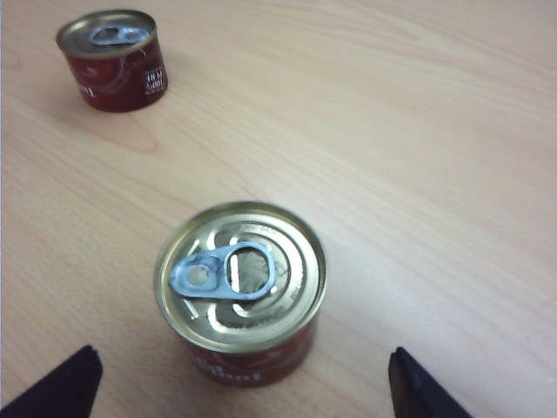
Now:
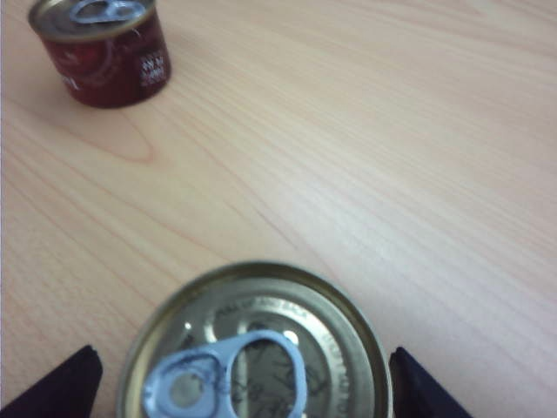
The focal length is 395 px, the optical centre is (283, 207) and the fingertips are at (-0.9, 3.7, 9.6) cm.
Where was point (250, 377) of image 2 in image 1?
[239, 268]
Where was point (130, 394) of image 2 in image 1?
[161, 279]
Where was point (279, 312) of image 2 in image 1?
[258, 232]
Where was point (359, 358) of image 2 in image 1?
[310, 257]
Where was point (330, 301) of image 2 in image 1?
[292, 226]
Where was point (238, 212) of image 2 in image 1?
[227, 188]
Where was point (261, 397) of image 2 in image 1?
[246, 278]
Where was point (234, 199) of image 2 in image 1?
[223, 178]
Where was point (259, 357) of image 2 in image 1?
[244, 257]
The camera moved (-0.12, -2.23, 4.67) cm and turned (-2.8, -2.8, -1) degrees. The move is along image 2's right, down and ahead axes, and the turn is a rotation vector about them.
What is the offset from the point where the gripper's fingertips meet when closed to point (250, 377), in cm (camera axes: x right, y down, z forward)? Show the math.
In image 1: (239, 268)
Lens distortion: small
With the camera's turn undone = (239, 268) rotated by (2.8, 2.8, 1) degrees = (258, 248)
Parallax in y = 248 - 377 = -129 px
Pixels from centre = 248 - 207 = 41 px
Depth = (focal length * move down - pixels from centre * move ahead) / parallax = (395 * (-2.23) - 41 * 4.67) / (-129) = (-880.85 - 191.47) / (-129) = -1072.32 / (-129) = 8.3 cm
Right of the camera = (x - centre x) * depth / focal length = (250 - 283) * 8.3 / 395 = -0.7 cm
Down from the camera = (y - centre y) * depth / focal length = (377 - 207) * 8.3 / 395 = 3.6 cm
From the fingertips = (right, down, depth) - fingertips = (-0.7, 3.6, 8.3) - (-0.9, 3.7, 9.6) = (0.2, -0.1, -1.3) cm
Is that point where the fingertips would close? yes
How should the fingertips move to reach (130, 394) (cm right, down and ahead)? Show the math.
In image 1: (161, 279)
Lens distortion: small
With the camera's turn undone = (161, 279) rotated by (2.8, 2.8, 1) degrees = (182, 256)
Parallax in y = 256 - 394 = -138 px
Pixels from centre = 256 - 207 = 49 px
Depth = (focal length * move down - pixels from centre * move ahead) / parallax = (395 * (-2.23) - 49 * 4.67) / (-138) = (-880.85 - 228.83) / (-138) = -1109.68 / (-138) = 8.0 cm
Right of the camera = (x - centre x) * depth / focal length = (130 - 283) * 8.0 / 395 = -3.1 cm
Down from the camera = (y - centre y) * depth / focal length = (394 - 207) * 8.0 / 395 = 3.8 cm
From the fingertips = (right, down, depth) - fingertips = (-3.1, 3.8, 8.0) - (-0.9, 3.7, 9.6) = (-2.2, 0.1, -1.6) cm
Is that point where the fingertips would close? maybe
